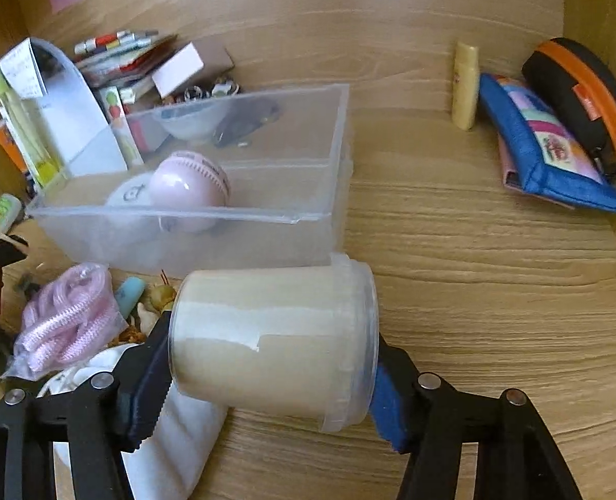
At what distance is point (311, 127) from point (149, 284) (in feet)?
0.632

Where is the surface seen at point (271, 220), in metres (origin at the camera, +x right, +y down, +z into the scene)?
(-0.017, -0.013, 0.146)

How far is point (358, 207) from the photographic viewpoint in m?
0.253

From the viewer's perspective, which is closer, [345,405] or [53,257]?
[345,405]

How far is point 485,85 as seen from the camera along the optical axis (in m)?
0.270

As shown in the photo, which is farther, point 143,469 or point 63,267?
point 63,267

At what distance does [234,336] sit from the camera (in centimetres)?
9.1

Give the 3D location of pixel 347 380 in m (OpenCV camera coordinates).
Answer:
(0.012, 0.038, 0.087)

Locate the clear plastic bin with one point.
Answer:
(335, 145)

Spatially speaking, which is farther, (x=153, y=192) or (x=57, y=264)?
(x=57, y=264)

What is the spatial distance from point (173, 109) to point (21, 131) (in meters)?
0.244

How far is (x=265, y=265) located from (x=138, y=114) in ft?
0.784

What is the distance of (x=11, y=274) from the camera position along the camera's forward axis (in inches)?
9.60

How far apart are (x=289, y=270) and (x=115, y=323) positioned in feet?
0.419

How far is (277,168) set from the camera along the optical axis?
11.71 inches

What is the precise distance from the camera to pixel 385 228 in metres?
0.235

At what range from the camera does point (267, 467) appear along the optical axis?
0.438ft

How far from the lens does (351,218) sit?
0.246 m
